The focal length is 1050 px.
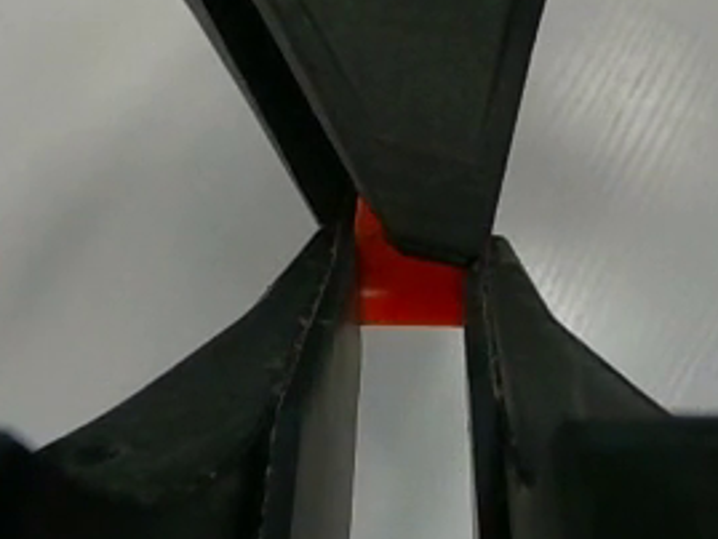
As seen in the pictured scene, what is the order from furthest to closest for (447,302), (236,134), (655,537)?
(236,134)
(447,302)
(655,537)

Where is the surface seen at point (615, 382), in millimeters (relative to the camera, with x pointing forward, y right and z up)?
(90, 22, -10)

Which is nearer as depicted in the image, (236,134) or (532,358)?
(532,358)

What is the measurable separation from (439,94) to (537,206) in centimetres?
26.0

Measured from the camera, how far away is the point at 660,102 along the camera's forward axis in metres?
0.39

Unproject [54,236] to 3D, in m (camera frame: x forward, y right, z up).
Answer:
(0.394, -0.110, 0.013)

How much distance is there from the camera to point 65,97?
40.8 centimetres

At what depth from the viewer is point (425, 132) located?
127 mm

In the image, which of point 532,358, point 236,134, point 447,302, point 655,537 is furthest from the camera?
point 236,134

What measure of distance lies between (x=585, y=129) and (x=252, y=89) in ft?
0.79

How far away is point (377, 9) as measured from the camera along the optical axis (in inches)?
5.03

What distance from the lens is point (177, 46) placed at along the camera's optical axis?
410 millimetres

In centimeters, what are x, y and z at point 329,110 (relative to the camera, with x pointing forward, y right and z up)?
(12.6, -0.3, 1.9)

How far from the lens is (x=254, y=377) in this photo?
0.312 feet

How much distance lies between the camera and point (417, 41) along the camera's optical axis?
128mm

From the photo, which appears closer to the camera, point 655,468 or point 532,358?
point 655,468

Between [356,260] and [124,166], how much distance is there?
277 millimetres

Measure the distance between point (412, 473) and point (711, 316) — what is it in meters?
0.12

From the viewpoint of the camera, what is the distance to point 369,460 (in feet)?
1.19

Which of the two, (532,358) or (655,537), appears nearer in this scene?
(655,537)

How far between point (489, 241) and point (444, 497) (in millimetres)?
233

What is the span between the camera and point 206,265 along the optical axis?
386 millimetres

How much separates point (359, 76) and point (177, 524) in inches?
3.24
